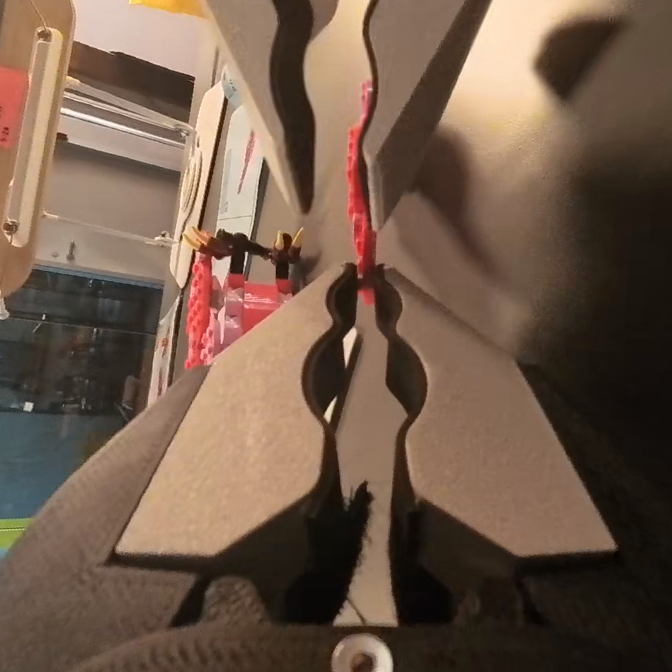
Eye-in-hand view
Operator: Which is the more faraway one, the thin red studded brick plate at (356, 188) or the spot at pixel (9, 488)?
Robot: The spot at pixel (9, 488), by depth.
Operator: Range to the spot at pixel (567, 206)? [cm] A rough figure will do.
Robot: About 12 cm.
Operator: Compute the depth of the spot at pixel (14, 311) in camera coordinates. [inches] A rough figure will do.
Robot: 170 in or so.
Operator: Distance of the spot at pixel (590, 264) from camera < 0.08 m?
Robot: No
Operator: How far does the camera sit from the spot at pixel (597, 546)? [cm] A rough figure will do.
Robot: The spot at pixel (597, 546) sits about 6 cm away.
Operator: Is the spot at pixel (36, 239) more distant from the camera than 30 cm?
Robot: Yes
